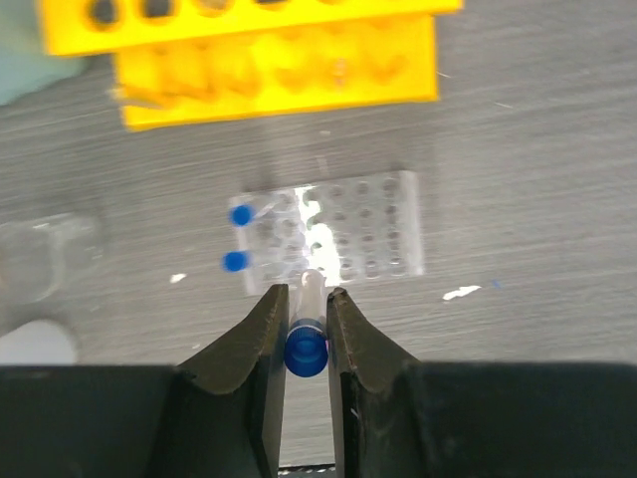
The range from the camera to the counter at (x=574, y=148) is 32.0 cm.
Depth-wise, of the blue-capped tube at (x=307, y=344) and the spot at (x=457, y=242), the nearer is the blue-capped tube at (x=307, y=344).
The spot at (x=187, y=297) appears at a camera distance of 36.4 cm.
